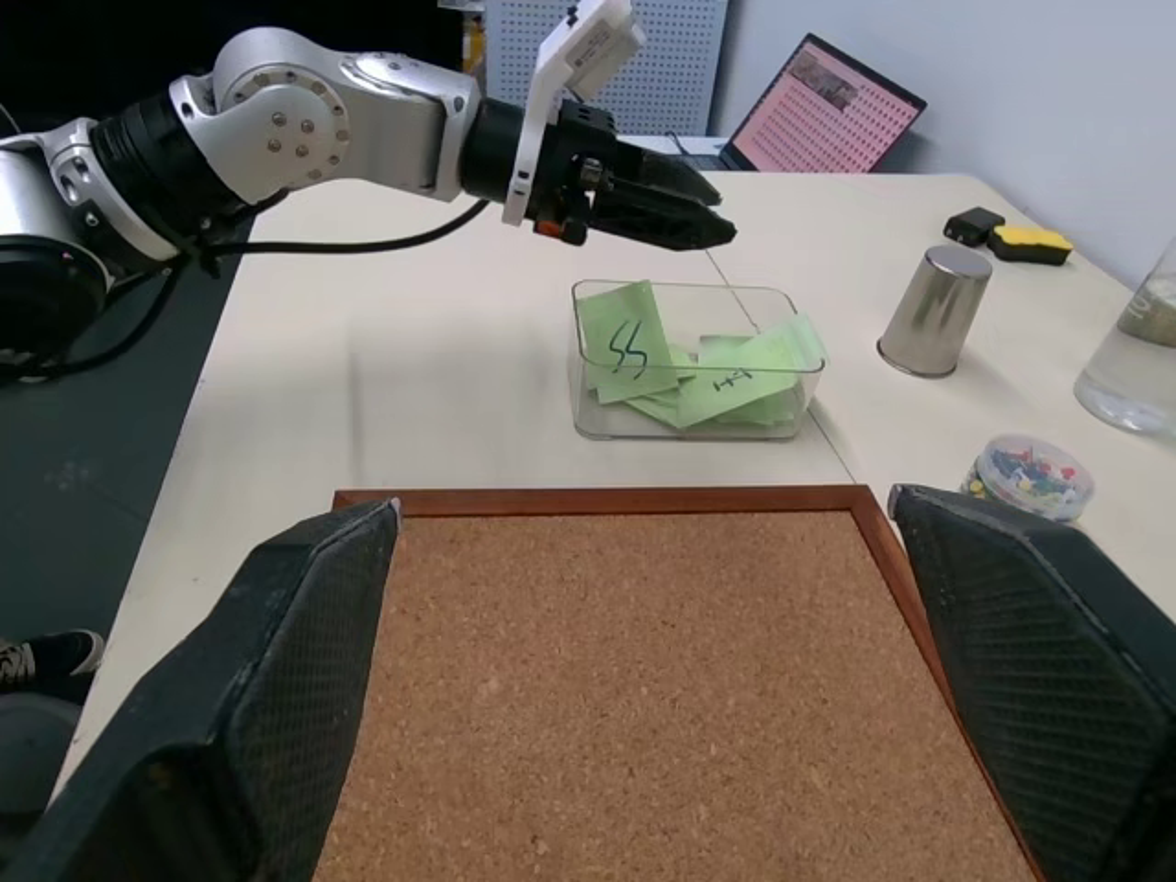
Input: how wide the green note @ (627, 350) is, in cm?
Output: Around 5.2 cm.
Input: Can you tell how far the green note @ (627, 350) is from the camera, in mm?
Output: Around 452 mm.
